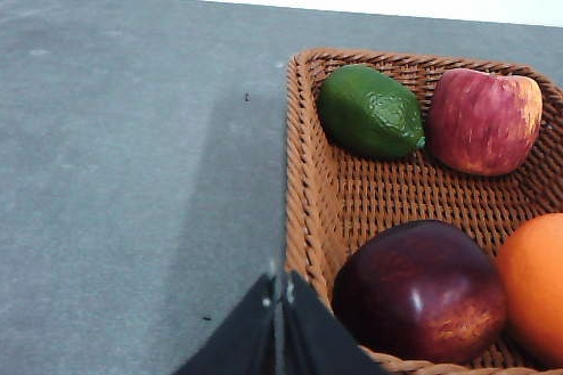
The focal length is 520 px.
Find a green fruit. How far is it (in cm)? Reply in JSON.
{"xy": [369, 115], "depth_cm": 34.7}
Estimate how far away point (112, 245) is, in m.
0.30
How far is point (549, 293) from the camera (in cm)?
21.0
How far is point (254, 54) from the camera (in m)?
0.56
